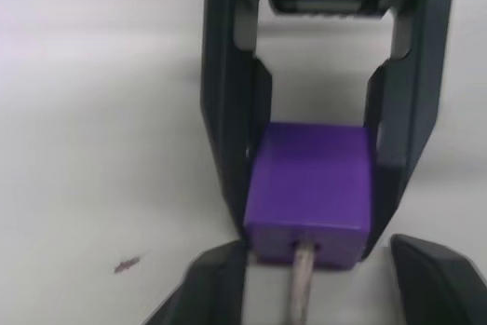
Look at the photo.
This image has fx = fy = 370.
Prompt: How wide is the purple block, so I know how far to open the claw? Report lengths in centimetres.
Response: 3cm

Prompt: Give me the depth of the purple block. Report lengths in centimetres.
Response: 9cm

